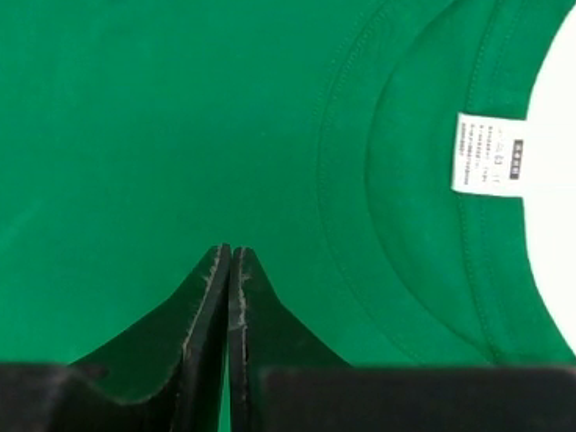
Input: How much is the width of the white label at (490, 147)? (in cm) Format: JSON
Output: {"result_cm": 2.8}
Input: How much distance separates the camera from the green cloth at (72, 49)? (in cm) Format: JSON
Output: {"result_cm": 25.3}
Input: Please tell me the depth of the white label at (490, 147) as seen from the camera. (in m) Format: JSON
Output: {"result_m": 0.245}
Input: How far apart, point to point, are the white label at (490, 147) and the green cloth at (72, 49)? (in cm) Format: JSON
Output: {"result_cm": 17.5}
